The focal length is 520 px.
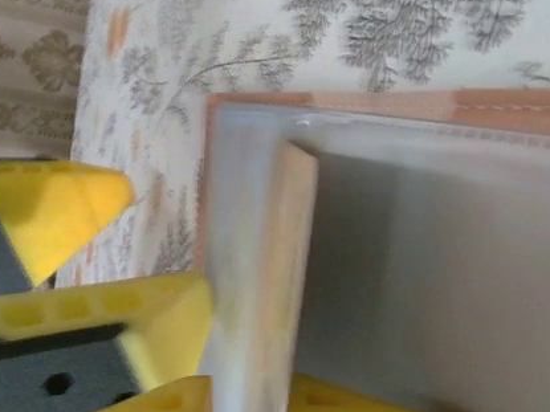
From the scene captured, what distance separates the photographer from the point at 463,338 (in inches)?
3.26

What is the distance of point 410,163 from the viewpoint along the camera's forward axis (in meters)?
0.10

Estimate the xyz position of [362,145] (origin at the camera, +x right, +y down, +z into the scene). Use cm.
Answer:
(1.7, -1.2, 10.6)

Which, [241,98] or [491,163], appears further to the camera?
[241,98]

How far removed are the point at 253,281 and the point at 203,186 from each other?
0.210 ft

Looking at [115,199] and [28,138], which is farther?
[28,138]

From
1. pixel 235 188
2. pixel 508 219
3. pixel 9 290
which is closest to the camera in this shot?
pixel 508 219

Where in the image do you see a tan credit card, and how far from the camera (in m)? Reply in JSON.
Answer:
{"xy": [284, 257], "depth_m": 0.110}

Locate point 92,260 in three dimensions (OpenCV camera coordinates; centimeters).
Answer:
(-13.4, 4.0, 37.0)

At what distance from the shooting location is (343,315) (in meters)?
0.11

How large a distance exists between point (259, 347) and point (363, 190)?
0.143ft

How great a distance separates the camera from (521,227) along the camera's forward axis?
0.249ft

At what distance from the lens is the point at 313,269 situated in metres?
0.12

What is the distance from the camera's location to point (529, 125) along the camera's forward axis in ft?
0.25

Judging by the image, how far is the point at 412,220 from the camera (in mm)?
94

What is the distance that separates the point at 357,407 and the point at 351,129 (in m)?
0.06

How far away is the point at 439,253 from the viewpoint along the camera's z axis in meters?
0.09

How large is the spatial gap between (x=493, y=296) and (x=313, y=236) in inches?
1.81
